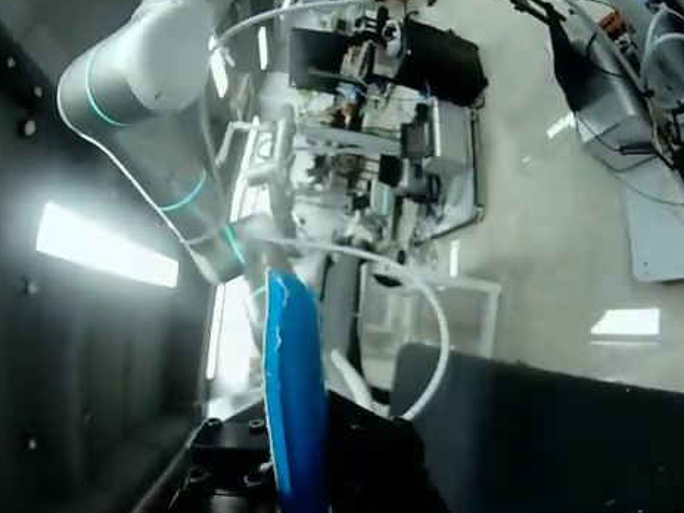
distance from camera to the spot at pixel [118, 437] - 281.7 cm
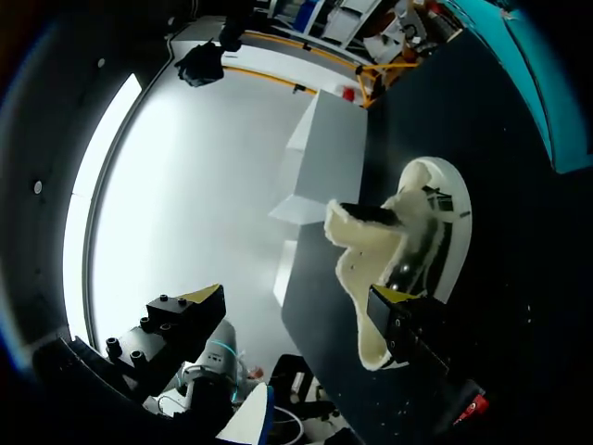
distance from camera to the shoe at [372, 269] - 19.7 cm
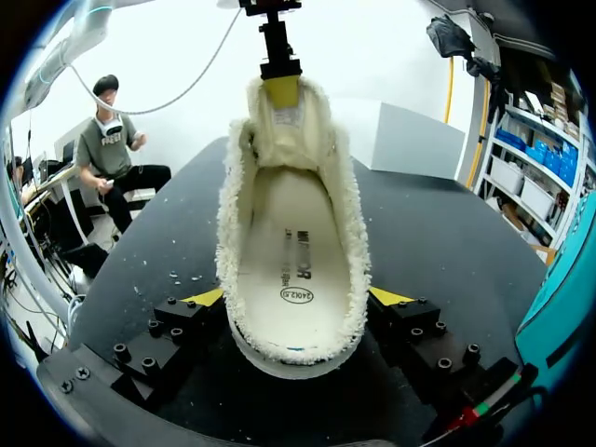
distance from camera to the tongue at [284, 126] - 14.9 cm
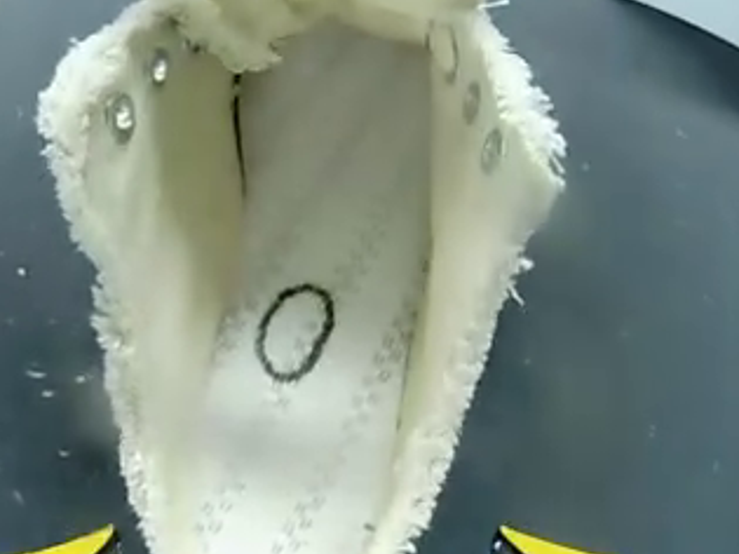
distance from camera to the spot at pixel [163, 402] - 11.2 cm
